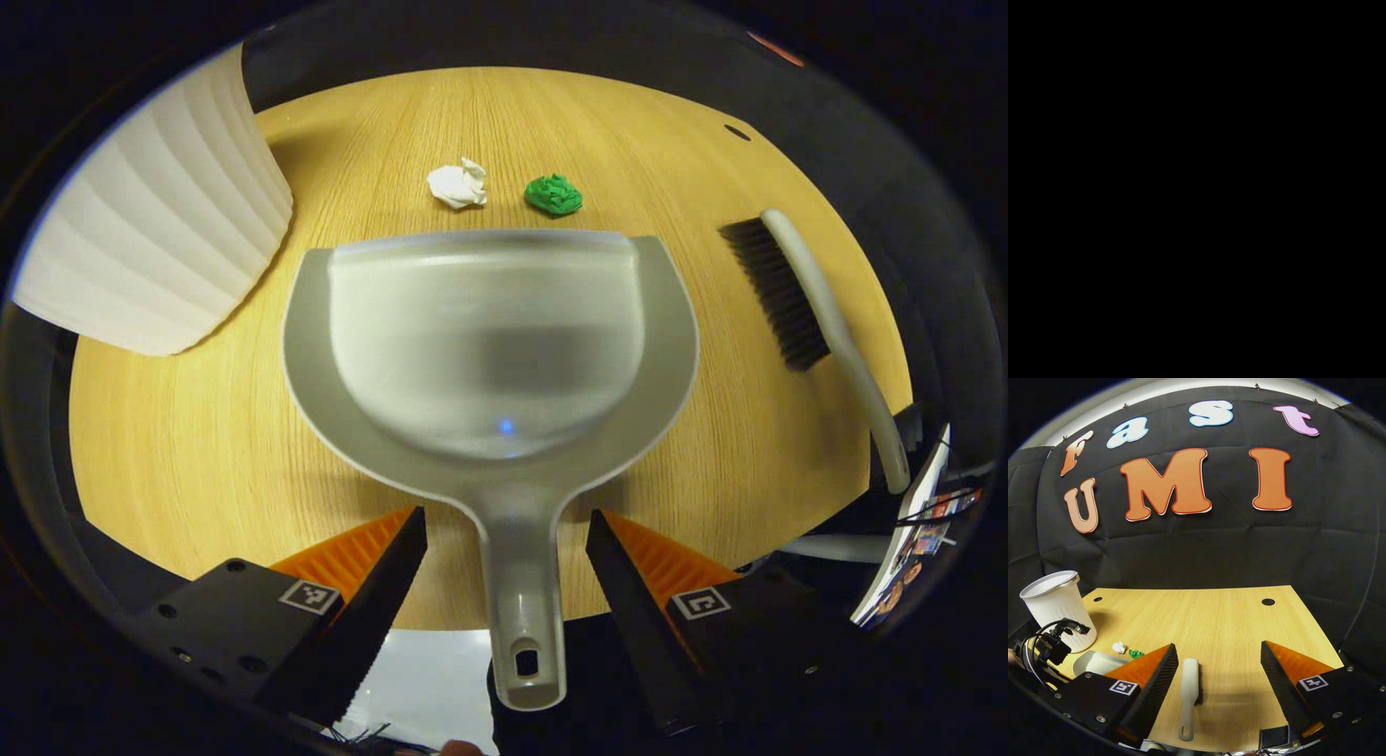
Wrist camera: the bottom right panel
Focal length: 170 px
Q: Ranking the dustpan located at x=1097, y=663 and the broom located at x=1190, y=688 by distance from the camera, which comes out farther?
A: dustpan
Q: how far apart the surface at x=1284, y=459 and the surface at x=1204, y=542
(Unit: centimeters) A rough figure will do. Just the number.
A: 45
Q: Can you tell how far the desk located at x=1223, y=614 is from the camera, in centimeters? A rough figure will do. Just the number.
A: 50
